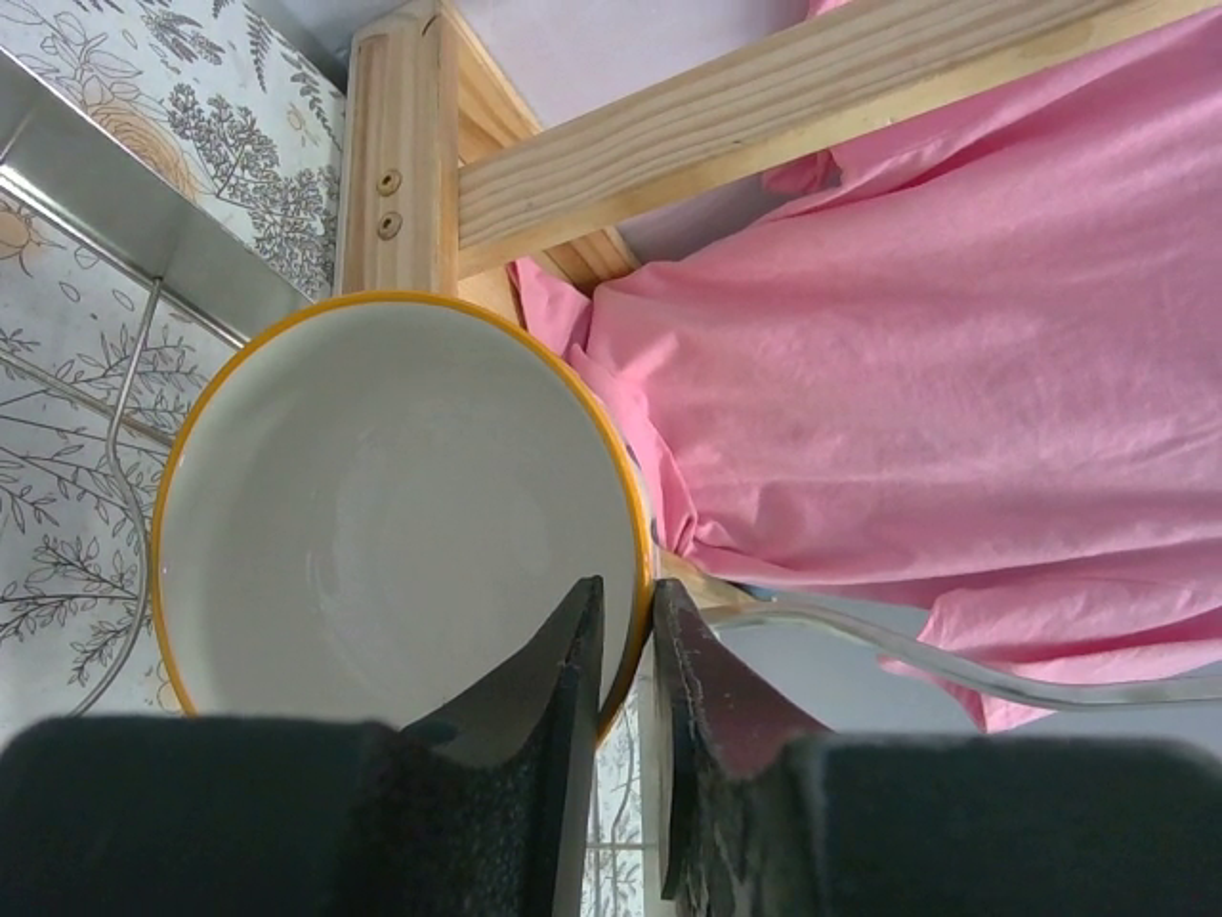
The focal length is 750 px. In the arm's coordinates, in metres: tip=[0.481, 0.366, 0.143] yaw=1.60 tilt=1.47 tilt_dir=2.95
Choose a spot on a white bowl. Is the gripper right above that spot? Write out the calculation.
White bowl: at (392, 486)
Where the gripper would land: (431, 586)
Gap right in the picture: about -0.012 m
Gap up in the picture: about 0.020 m
Picture right, in the arm's axes = (cos(yaw), sin(yaw)) = (cos(1.60), sin(1.60)) = (-0.029, 1.000)
Picture up, in the arm's axes = (-sin(yaw), cos(yaw)) = (-1.000, -0.029)
Move = gap right * picture right + gap up * picture up = -0.012 * (-0.029, 1.000) + 0.020 * (-1.000, -0.029) = (-0.020, -0.013) m
New position = tip + move = (0.481, 0.366) + (-0.020, -0.013) = (0.461, 0.353) m
Distance to move = sqrt((-0.020)^2 + (-0.013)^2) = 0.024 m
Lined up (within 0.02 m)? 0.024 >= 0.02, so no
